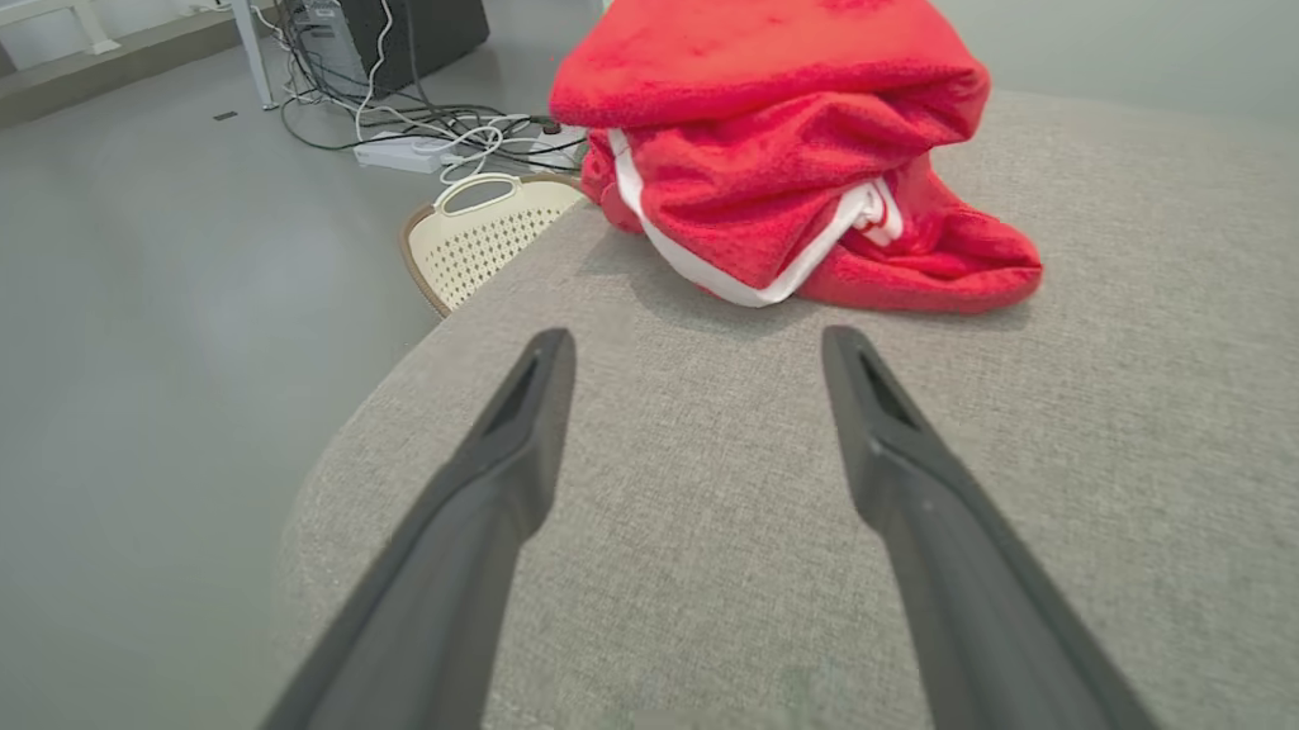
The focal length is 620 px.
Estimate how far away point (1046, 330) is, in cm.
23.1
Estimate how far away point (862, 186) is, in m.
0.242
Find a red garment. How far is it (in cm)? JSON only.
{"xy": [769, 79], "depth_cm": 22.9}
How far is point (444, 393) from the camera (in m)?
0.250
